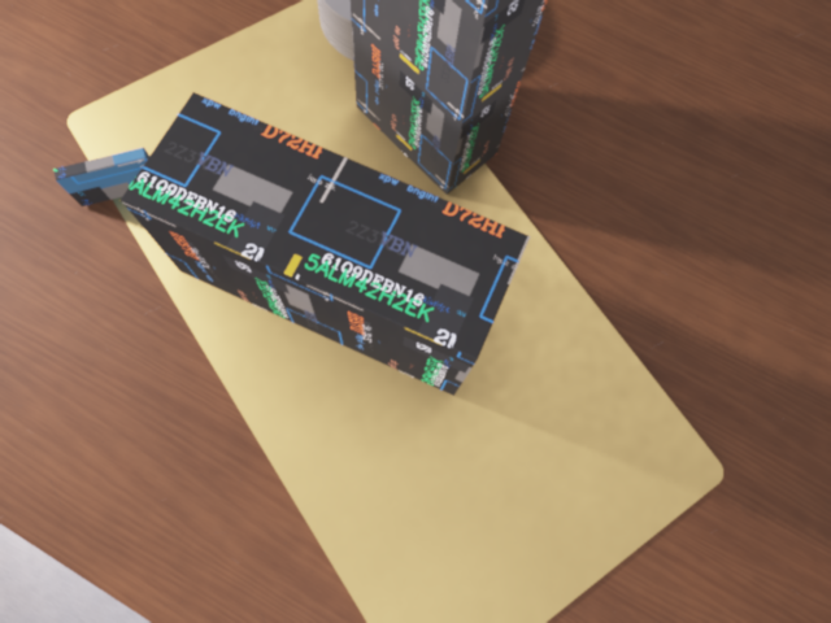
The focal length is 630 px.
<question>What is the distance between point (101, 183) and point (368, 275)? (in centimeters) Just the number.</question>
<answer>25.4</answer>
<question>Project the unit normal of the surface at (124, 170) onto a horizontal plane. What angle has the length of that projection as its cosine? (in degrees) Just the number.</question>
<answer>1</answer>
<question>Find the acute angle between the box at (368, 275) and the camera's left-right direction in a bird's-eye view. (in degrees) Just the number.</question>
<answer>24</answer>
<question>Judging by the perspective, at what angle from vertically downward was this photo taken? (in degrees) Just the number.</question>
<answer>18</answer>
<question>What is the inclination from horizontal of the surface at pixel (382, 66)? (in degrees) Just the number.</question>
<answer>90</answer>
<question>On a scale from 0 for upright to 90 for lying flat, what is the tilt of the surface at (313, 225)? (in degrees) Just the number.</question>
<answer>90</answer>
